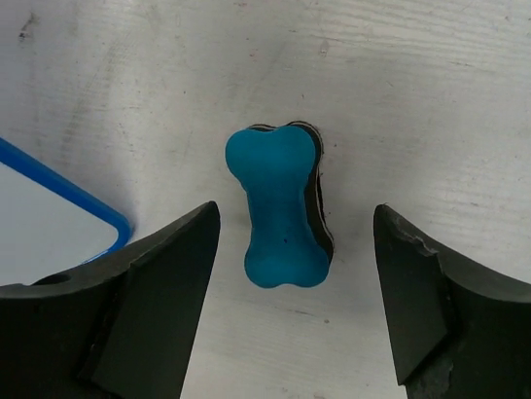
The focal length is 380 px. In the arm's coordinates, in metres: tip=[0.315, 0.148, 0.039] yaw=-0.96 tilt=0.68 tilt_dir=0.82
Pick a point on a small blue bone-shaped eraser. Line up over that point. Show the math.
Small blue bone-shaped eraser: pixel (273, 161)
Going straight down, the gripper lands at: (300, 204)
Error right in the image ≈ -0.010 m
Error up in the image ≈ 0.018 m
Image right, in the arm's axes = (cos(yaw), sin(yaw)) = (cos(-0.96), sin(-0.96)) = (0.574, -0.819)
Image up, in the arm's axes = (-sin(yaw), cos(yaw)) = (0.819, 0.574)
Move = error right * image right + error up * image up = -0.010 * (0.574, -0.819) + 0.018 * (0.819, 0.574) = (0.009, 0.019) m
Target = tip + move = (0.315, 0.148) + (0.009, 0.019) = (0.324, 0.167) m
Length of the move = sqrt(0.009^2 + 0.019^2) = 0.021 m
Lined up before the move (within 0.02 m)? 0.021 >= 0.02, so no
